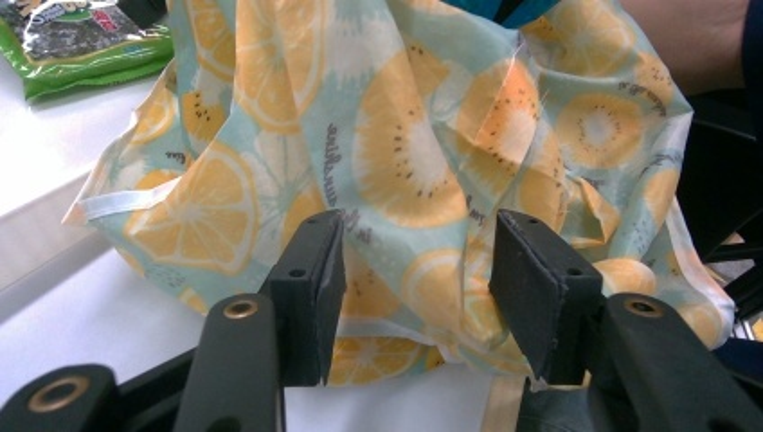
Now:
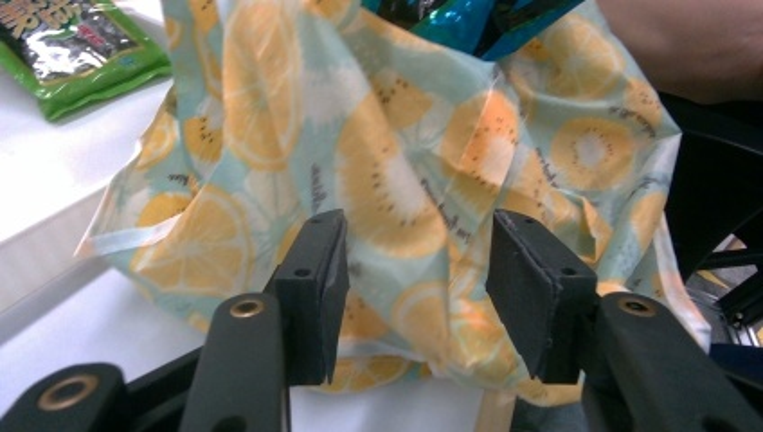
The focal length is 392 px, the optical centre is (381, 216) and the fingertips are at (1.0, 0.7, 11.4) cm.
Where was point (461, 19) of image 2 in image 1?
out of view
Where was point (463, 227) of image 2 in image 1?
[476, 208]
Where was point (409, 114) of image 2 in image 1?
[424, 83]
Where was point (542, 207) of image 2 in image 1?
[561, 188]
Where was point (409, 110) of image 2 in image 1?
[424, 79]
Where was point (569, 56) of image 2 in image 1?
[577, 32]
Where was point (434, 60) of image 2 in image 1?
[454, 24]
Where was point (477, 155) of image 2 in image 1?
[496, 130]
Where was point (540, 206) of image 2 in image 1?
[559, 186]
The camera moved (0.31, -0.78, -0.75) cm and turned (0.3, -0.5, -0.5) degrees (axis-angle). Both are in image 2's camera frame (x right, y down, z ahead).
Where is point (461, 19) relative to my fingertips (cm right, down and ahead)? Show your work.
Same point in image 1: out of view, so can't triangulate
Estimated depth ≈ 15.0 cm
Right of the camera = (x - centre x) · depth / focal length = (461 - 381) · 15.0 / 392 = 3.1 cm
Down from the camera = (y - centre y) · depth / focal length = (19 - 216) · 15.0 / 392 = -7.5 cm
From the fingertips = (right, down, depth) - fingertips = (3.1, -7.5, 15.0) - (1.0, 0.7, 11.4) = (2.1, -8.2, 3.6) cm
Would the fingertips close on that exact spot? no
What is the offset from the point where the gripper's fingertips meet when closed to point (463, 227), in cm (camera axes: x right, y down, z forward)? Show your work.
Same point in image 1: (476, 208)
Lens distortion: small
With the camera's turn undone = (476, 208) rotated by (-0.3, 0.5, 0.5) degrees = (480, 211)
Disparity in x = 480 - 463 = 17 px
Pixels from centre = 480 - 381 = 99 px
Depth = (focal length · move right - pixels from centre · move ahead) / disparity = (392 · 0.31 - 99 · (-0.75)) / 17 = (121.52 - (-74.25)) / 17 = 195.77 / 17 = 11.5 cm
Right of the camera = (x - centre x) · depth / focal length = (463 - 381) · 11.5 / 392 = 2.4 cm
Down from the camera = (y - centre y) · depth / focal length = (227 - 216) · 11.5 / 392 = 0.3 cm
From the fingertips = (right, down, depth) - fingertips = (2.4, 0.3, 11.5) - (1.0, 0.7, 11.4) = (1.4, -0.4, 0.1) cm
Would the fingertips close on that exact spot? yes
